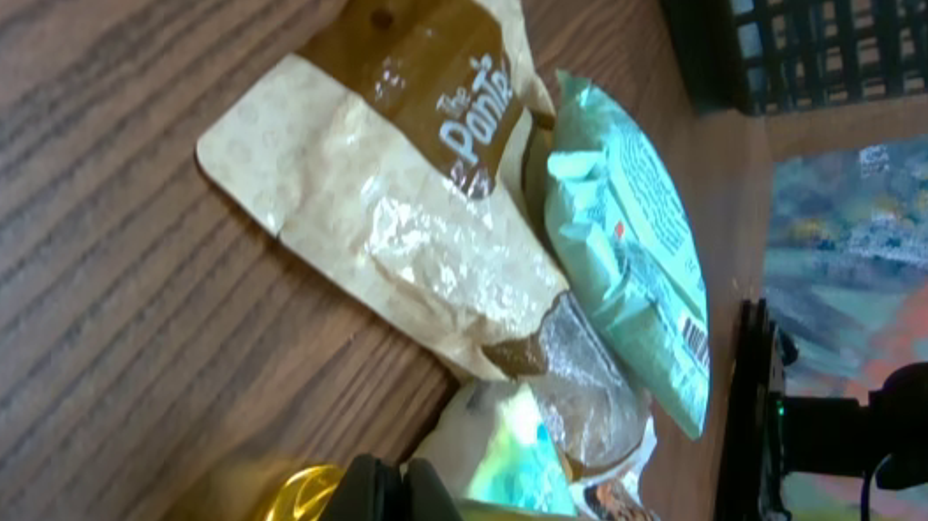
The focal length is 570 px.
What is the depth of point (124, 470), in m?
0.111
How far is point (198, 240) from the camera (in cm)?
12.9
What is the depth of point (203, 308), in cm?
12.8
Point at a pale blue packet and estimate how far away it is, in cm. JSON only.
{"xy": [618, 229], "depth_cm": 19.8}
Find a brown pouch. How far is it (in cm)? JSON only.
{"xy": [363, 150], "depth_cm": 14.7}
